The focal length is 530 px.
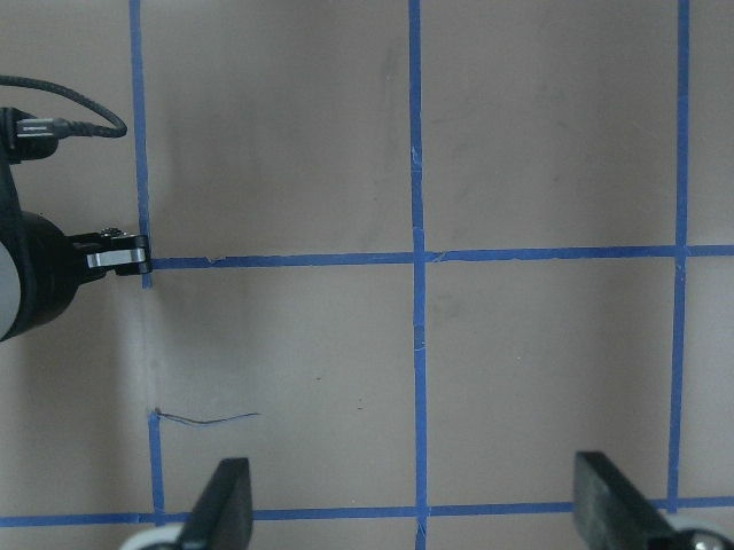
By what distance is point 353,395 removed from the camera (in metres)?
0.493

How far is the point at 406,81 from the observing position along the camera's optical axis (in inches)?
18.49

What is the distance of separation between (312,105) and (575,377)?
34.3 cm

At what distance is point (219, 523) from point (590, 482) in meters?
0.090

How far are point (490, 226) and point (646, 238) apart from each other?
0.142m

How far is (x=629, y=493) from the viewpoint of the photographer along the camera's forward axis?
0.395 feet

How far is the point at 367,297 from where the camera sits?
486mm

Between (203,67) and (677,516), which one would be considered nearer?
(203,67)

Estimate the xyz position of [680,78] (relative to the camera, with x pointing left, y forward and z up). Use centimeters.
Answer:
(-27.6, 47.1, 17.5)

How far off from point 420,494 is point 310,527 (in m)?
0.109

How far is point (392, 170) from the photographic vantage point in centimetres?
47.6

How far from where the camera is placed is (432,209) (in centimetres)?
48.0

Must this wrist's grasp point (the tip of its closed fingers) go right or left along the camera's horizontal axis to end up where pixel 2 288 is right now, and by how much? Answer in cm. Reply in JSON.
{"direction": "left", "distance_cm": 20.9}

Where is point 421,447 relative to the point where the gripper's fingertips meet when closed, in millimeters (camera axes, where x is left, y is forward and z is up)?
(-37, 338, -103)

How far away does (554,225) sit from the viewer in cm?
48.2

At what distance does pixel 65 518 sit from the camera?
0.502 metres

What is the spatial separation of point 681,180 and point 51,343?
0.591 m

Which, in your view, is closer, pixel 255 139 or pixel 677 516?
pixel 255 139

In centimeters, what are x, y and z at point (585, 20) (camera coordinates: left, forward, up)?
(-18.9, 46.6, 22.4)

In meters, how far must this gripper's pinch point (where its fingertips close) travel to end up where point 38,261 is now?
0.265

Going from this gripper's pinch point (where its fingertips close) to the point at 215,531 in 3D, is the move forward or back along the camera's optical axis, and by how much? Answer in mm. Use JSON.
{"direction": "back", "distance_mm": 47}

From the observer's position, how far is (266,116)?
47.1 cm

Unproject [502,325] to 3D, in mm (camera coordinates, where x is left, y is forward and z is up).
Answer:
(-122, 489, -47)

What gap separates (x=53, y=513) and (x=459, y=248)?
17.94 inches
